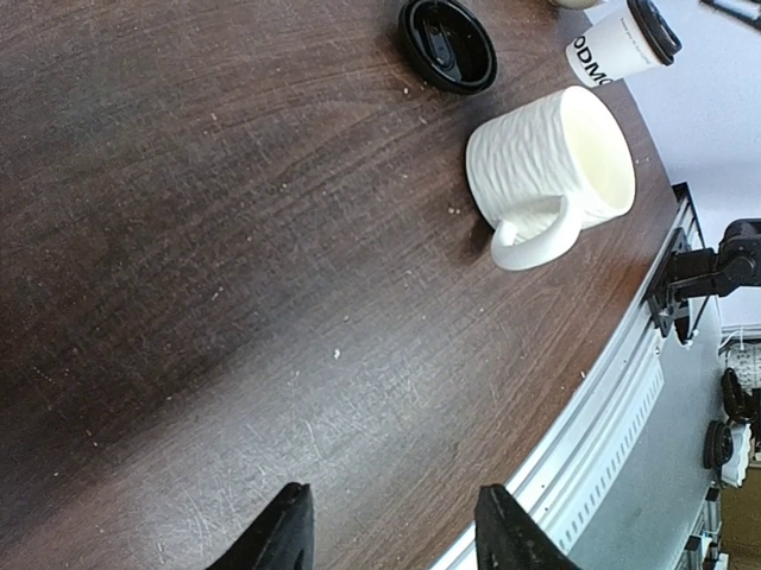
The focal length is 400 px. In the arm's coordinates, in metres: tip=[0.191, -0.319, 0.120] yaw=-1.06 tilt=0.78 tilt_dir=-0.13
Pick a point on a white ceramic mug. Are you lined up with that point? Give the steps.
White ceramic mug: at (548, 165)
Going straight down, the gripper lands at: (282, 434)
Gap right in the picture ≈ 0.126 m
Gap up in the picture ≈ 0.149 m
Picture right, in the arm's axes = (cos(yaw), sin(yaw)) = (cos(-1.06), sin(-1.06)) = (0.489, -0.872)
Picture up, in the arm's axes = (-sin(yaw), cos(yaw)) = (0.872, 0.489)
Move = gap right × picture right + gap up × picture up = 0.126 × (0.489, -0.872) + 0.149 × (0.872, 0.489) = (0.192, -0.037) m
Target = tip + move = (0.191, -0.319) + (0.192, -0.037) = (0.383, -0.356) m
Length of the move = √(0.192² + (-0.037)²) = 0.196 m
Lined up (within 0.02 m)? 0.196 ≥ 0.02, so no
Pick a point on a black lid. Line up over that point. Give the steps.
Black lid: at (447, 46)
Going straight down, the gripper lands at: (282, 434)
Gap right in the picture ≈ 0.102 m
Gap up in the picture ≈ 0.275 m
Picture right, in the arm's axes = (cos(yaw), sin(yaw)) = (cos(-1.06), sin(-1.06)) = (0.489, -0.872)
Picture up, in the arm's axes = (-sin(yaw), cos(yaw)) = (0.872, 0.489)
Move = gap right × picture right + gap up × picture up = 0.102 × (0.489, -0.872) + 0.275 × (0.872, 0.489) = (0.290, 0.046) m
Target = tip + move = (0.191, -0.319) + (0.290, 0.046) = (0.481, -0.273) m
Length of the move = √(0.290² + 0.046²) = 0.294 m
Lined up to begin with (within 0.02 m)? 0.294 ≥ 0.02, so no
